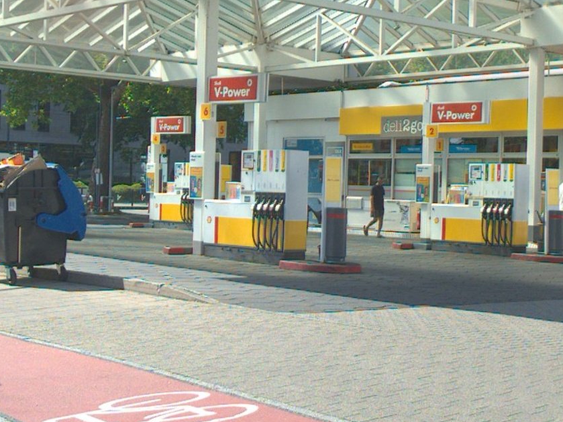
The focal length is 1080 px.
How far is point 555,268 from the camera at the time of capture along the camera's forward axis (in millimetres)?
20756

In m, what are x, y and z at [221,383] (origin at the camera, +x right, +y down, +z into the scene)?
(-0.44, 1.18, 7.81)

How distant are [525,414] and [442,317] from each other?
463 cm

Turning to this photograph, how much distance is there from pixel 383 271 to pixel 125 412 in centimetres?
1194

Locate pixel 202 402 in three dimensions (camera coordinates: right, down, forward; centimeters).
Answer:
(-52, 121, 716)

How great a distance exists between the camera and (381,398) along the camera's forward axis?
7.29 m

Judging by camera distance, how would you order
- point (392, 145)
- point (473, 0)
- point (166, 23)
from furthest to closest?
point (166, 23) > point (392, 145) > point (473, 0)

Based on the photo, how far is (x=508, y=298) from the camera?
1430cm

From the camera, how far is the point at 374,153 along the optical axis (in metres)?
33.8

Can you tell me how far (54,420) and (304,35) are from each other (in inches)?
1202

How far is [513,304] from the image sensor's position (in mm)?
13341

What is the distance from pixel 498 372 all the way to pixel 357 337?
185cm

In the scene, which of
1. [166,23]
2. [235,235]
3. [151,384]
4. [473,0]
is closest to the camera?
[151,384]

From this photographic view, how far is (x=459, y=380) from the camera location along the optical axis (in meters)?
7.84

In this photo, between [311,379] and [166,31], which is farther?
[166,31]

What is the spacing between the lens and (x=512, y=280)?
17644 mm

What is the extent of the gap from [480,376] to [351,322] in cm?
285

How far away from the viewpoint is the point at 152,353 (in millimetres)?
9011

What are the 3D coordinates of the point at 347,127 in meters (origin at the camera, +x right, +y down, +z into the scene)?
(2.08, -2.51, 34.34)

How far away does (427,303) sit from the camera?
13.4 m

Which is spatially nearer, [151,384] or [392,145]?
[151,384]

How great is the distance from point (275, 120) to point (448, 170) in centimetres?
761
